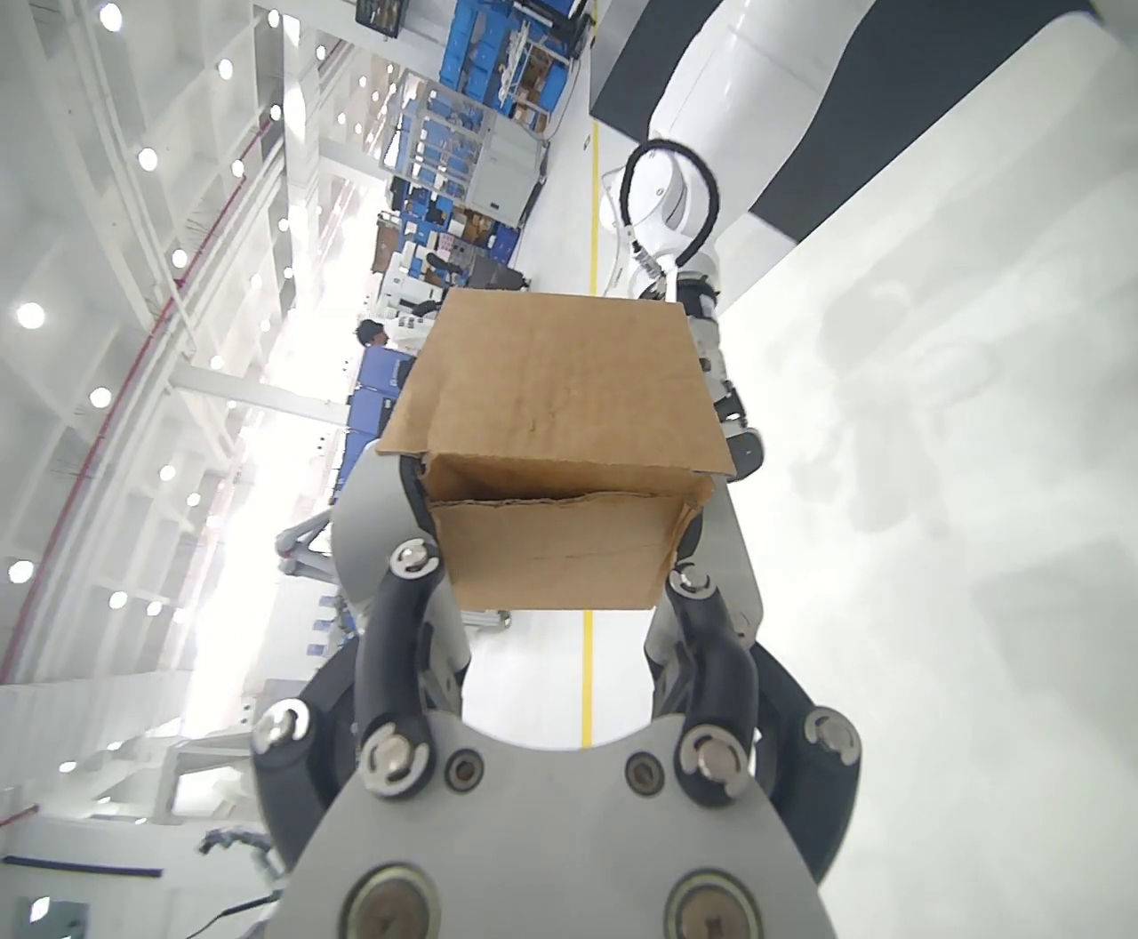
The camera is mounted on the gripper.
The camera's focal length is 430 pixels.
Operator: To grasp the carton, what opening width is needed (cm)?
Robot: 8.3 cm
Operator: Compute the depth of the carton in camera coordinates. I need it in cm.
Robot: 11.0 cm
